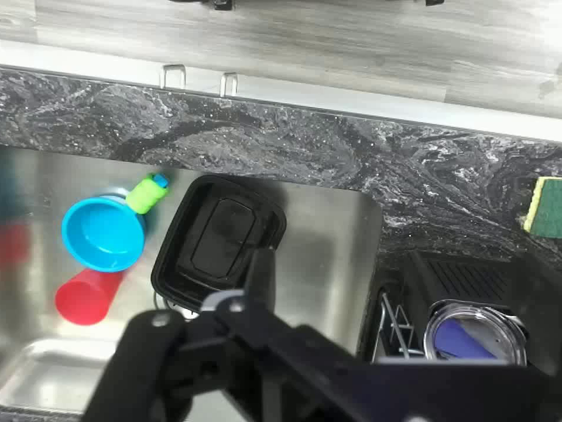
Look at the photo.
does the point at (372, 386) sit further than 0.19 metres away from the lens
No.
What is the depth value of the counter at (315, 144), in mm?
Roughly 489 millimetres.
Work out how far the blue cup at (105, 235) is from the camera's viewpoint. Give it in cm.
Its depth is about 69.0 centimetres.
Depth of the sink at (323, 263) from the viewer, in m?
I'd estimate 0.697 metres.
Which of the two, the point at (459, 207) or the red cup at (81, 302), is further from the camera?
Farther: the red cup at (81, 302)
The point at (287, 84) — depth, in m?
It's roughly 0.555 metres from the lens.
